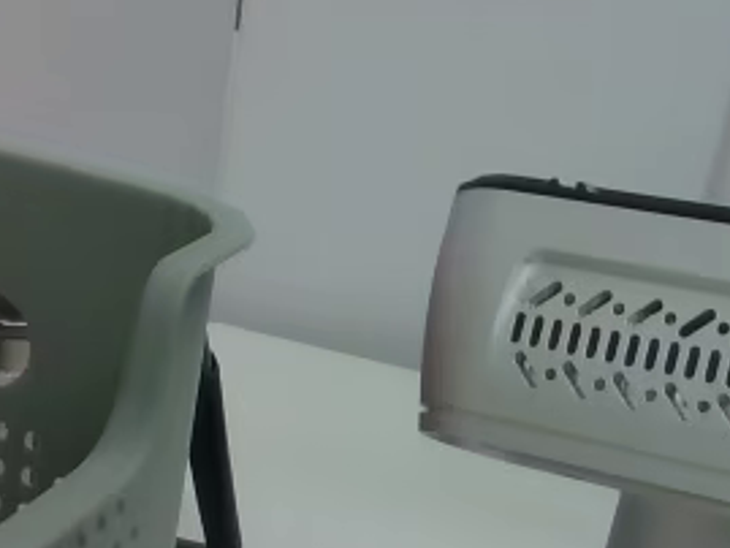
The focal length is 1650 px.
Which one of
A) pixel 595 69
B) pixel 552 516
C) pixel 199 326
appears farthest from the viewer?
pixel 595 69

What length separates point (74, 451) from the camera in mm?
433

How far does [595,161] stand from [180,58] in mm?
230

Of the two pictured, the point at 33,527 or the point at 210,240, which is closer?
the point at 33,527

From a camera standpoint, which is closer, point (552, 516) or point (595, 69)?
point (552, 516)

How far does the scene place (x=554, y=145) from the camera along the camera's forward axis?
0.91 metres

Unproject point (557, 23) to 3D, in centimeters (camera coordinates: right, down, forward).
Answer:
(10.4, -13.5, 89.7)

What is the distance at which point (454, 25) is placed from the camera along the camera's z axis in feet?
2.99

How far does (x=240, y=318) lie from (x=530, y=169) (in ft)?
0.64

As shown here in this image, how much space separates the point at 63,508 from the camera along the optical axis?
306 millimetres

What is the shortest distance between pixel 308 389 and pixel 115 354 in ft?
1.42

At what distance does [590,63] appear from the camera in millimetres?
897

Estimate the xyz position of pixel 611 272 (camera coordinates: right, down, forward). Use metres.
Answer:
(0.044, 0.000, 0.294)

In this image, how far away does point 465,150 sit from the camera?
92.3 cm

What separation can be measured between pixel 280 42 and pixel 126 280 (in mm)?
538

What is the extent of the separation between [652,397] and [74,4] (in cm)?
54.7

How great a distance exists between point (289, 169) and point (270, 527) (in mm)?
320

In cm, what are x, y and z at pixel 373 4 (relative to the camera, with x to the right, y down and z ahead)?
(0.5, -14.8, 92.1)

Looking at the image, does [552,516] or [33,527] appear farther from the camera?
[552,516]

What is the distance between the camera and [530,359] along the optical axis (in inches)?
11.76

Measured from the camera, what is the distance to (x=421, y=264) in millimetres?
941

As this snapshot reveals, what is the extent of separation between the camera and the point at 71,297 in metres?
0.42

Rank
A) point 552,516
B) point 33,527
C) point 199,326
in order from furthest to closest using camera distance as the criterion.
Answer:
point 552,516, point 199,326, point 33,527
